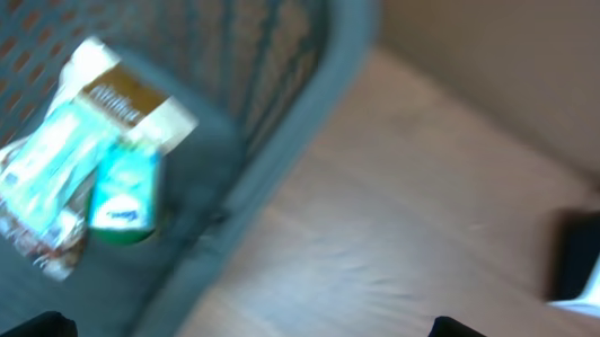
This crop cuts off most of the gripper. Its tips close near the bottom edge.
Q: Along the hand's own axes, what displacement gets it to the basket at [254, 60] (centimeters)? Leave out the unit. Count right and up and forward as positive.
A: (0.6, 4.5, 25.7)
